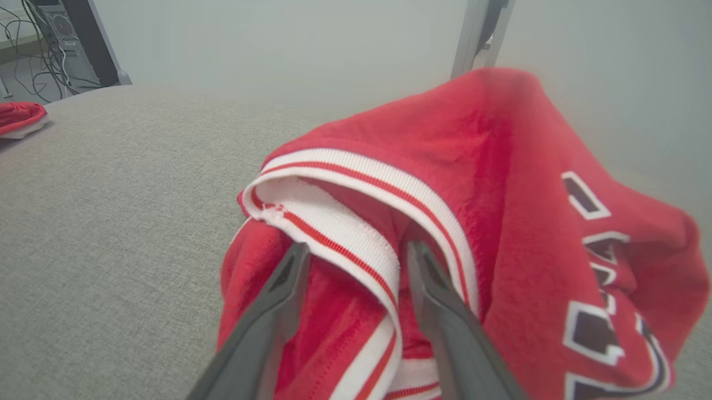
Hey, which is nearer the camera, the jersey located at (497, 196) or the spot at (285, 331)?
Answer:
Pretty sure it's the spot at (285, 331).
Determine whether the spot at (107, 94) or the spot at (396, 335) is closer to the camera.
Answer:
That would be the spot at (396, 335).
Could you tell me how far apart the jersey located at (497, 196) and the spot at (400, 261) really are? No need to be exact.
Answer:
My estimate is 4 centimetres.
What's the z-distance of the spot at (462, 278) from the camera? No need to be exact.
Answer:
Roughly 10 centimetres.
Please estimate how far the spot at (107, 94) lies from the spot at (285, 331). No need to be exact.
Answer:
I'd say 51 centimetres.
